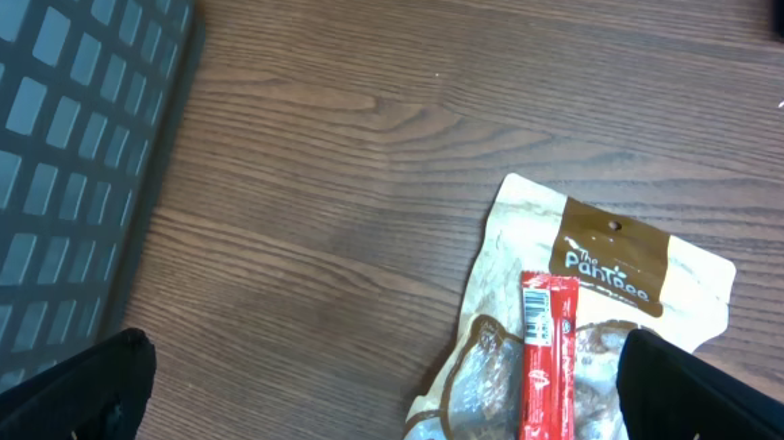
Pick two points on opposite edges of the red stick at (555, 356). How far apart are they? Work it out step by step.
Physical size: about 2.7 cm
Edges: (525, 356), (573, 357)
Apparent size = sqrt((573 - 525)^2 + (357 - 356)^2) = 48 px
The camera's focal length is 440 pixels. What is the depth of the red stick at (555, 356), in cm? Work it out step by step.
Depth = focal length * physical size / apparent size = 440 * 2.7 / 48 = 24.8 cm
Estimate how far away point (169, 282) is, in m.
0.33
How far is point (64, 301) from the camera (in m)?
0.25
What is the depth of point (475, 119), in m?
0.32
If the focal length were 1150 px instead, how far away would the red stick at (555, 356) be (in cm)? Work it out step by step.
Depth = focal length * physical size / apparent size = 1150 * 2.7 / 48 = 64.7 cm
